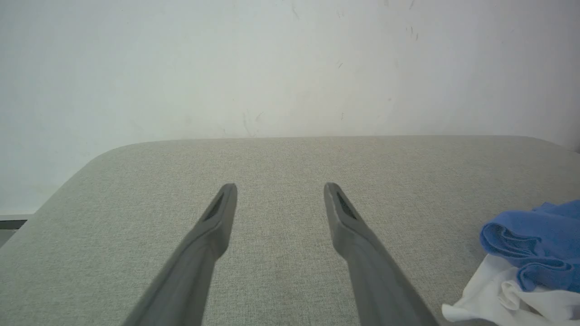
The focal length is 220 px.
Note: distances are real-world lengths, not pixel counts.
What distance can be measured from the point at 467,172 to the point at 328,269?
29.0 cm

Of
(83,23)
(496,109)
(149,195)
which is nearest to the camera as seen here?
(149,195)

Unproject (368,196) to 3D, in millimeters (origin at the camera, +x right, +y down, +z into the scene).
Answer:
(102, 51, 286)

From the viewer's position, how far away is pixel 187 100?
55.5 centimetres

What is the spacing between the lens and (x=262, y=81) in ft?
1.80

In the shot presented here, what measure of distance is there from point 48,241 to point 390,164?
0.46m

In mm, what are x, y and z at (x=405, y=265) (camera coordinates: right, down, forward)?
(111, 104, 208)

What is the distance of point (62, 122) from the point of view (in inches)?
21.62

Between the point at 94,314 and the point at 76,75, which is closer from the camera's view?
the point at 94,314

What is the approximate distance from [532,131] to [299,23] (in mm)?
876

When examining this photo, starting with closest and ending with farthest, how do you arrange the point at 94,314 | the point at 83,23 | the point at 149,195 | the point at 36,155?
1. the point at 94,314
2. the point at 149,195
3. the point at 83,23
4. the point at 36,155

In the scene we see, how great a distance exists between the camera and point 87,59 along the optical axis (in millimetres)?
482

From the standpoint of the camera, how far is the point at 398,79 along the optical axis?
58.6cm

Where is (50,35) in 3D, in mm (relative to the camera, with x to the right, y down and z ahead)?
(-508, -259, 447)

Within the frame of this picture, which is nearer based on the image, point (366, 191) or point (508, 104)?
point (366, 191)

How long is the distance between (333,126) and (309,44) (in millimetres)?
226

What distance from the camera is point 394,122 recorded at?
0.65 m

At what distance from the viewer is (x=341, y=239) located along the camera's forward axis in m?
0.08

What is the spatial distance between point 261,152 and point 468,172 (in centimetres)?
33.5

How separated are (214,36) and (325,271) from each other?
0.50 meters

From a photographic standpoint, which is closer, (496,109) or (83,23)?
(83,23)

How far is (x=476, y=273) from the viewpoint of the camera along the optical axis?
0.665 feet

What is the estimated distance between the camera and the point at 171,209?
10.57 inches
